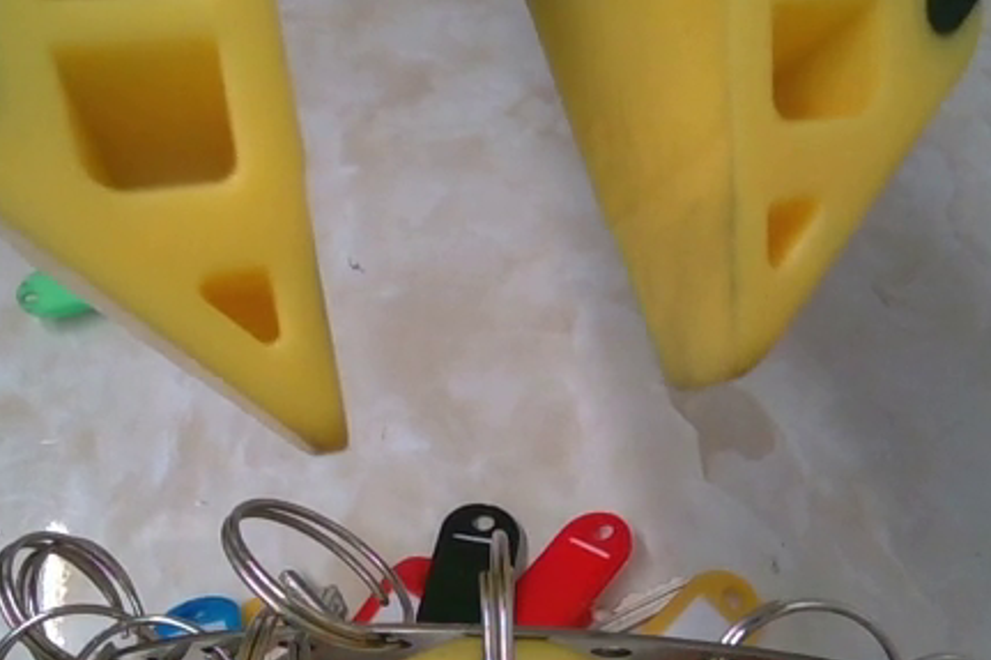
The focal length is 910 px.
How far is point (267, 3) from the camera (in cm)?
6.3
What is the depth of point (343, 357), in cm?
28.3
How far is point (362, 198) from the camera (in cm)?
32.0
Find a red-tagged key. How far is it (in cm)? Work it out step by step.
Location: (562, 582)
Opposite edges: (542, 554), (601, 590)
Apparent size = √((601 - 542)² + (590 - 554)²) = 69 px
Actual size ≈ 1.7 cm
Depth = focal length · actual size / apparent size = 910 · 1.7 / 69 = 22.4 cm
